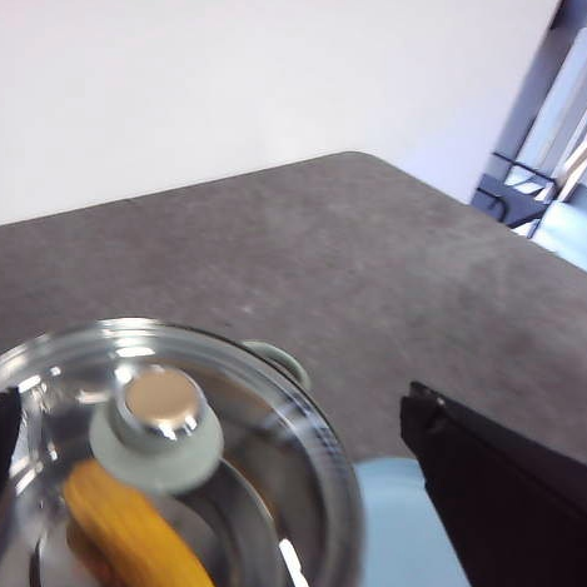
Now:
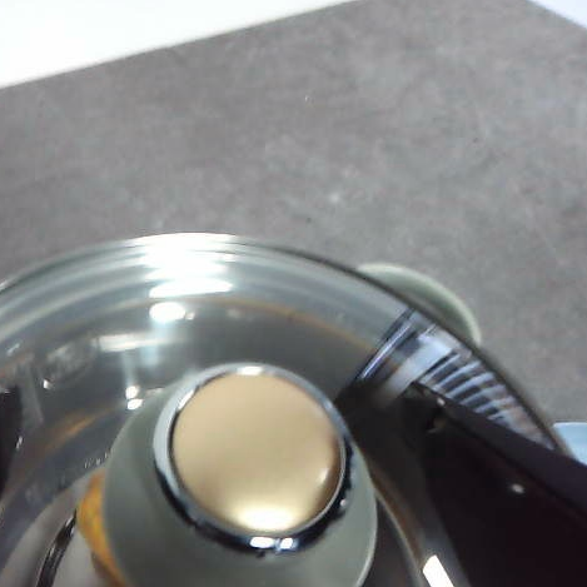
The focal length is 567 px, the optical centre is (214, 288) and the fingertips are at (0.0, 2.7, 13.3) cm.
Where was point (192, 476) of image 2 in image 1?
[135, 410]
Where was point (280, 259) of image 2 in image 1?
[193, 335]
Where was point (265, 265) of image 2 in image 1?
[184, 339]
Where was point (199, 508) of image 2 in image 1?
[138, 421]
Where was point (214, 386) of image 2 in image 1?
[145, 378]
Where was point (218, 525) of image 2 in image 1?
[146, 426]
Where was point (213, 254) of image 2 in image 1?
[152, 332]
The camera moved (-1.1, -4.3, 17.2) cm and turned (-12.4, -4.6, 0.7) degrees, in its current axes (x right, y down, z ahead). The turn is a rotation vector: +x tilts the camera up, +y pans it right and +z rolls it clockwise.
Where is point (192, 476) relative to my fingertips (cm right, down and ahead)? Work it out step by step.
In image 1: (135, 410)
Lens distortion: small
With the camera's turn undone = (135, 410) rotated by (12.4, 4.6, -0.7) degrees = (183, 286)
Parallax in y = 286 − 476 = -190 px
Pixels from centre = 286 − 288 = -2 px
Depth = (focal length × move down − pixels from centre × move ahead) / parallax = (567 × (-4.3) − (-2) × 17.2) / (-190) = (-2438.1 − (-34.4)) / (-190) = -2403.7 / (-190) = 12.7 cm
Right of the camera = (x − centre x) × depth / focal length = (192 − 214) × 12.7 / 567 = -0.5 cm
Down from the camera = (y − centre y) × depth / focal length = (476 − 288) × 12.7 / 567 = 4.2 cm
Offset = (right, down, depth) − fingertips = (-0.5, 4.2, 12.7) − (0.0, 2.7, 13.3) = (-0.5, 1.5, -0.6) cm
Between the fingers? maybe
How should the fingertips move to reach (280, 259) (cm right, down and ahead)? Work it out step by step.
In image 1: (193, 335)
Lens distortion: small
With the camera's turn undone = (193, 335) rotated by (12.4, 4.6, -0.7) degrees = (239, 212)
Parallax in y = 212 − 259 = -47 px
Pixels from centre = 212 − 288 = -76 px
Depth = (focal length × move down − pixels from centre × move ahead) / parallax = (567 × (-4.3) − (-76) × 17.2) / (-47) = (-2438.1 − (-1307.2)) / (-47) = -1130.9 / (-47) = 24.1 cm
Right of the camera = (x − centre x) × depth / focal length = (280 − 214) × 24.1 / 567 = 2.8 cm
Down from the camera = (y − centre y) × depth / focal length = (259 − 288) × 24.1 / 567 = -1.2 cm
Offset = (right, down, depth) − fingertips = (2.8, -1.2, 24.1) − (0.0, 2.7, 13.3) = (2.8, -3.9, 10.8) cm
Between the fingers? no
